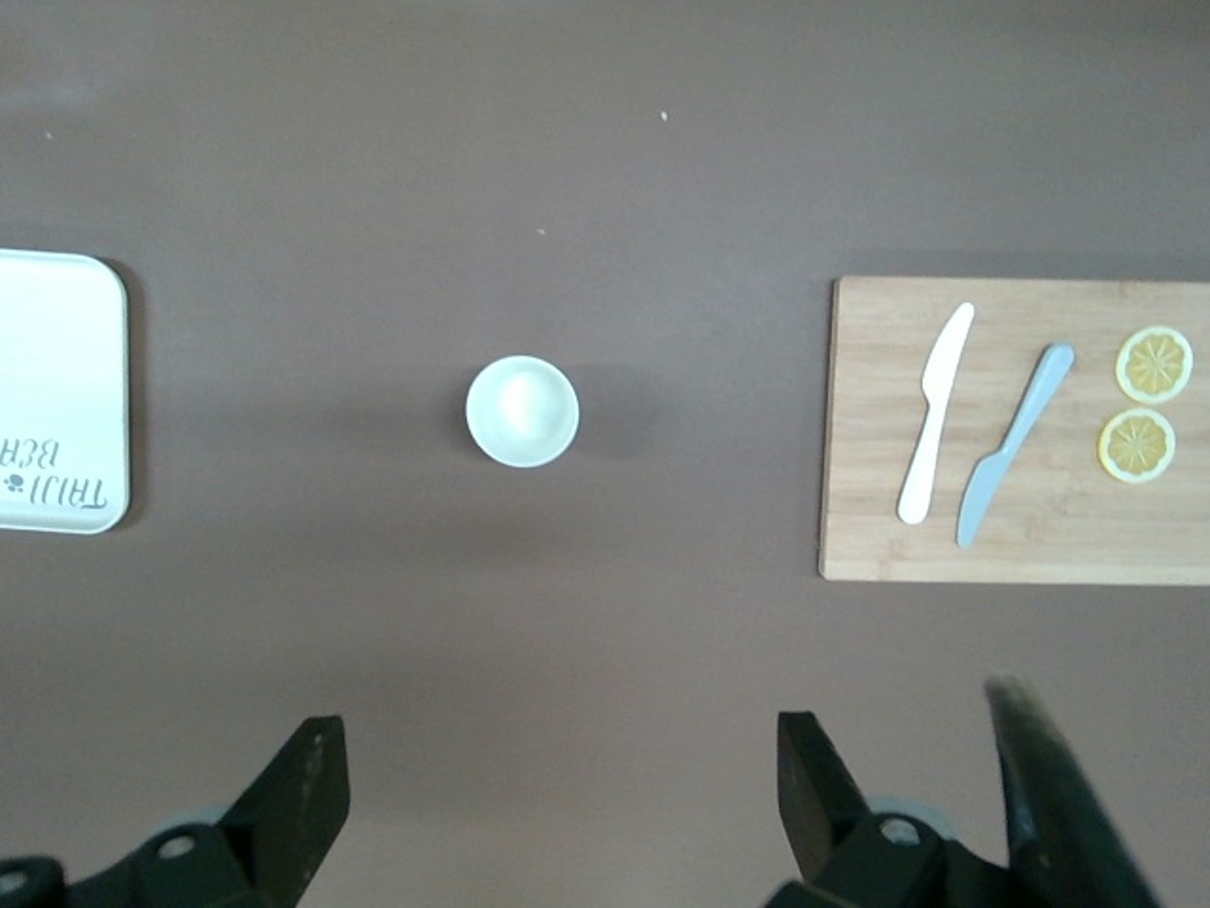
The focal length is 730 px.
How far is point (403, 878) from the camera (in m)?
0.633
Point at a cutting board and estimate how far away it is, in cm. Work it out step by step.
Pixel: (1065, 521)
Edges: (1014, 581), (1020, 280)
Span in pixels = sqrt((1020 - 1014)^2 + (581 - 280)^2) = 301 px
Physical span: about 23.8 cm
Depth = focal length * physical span / span in pixels = 730 * 23.8 / 301 = 57.7 cm
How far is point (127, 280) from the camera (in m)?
0.572
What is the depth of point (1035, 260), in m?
0.566
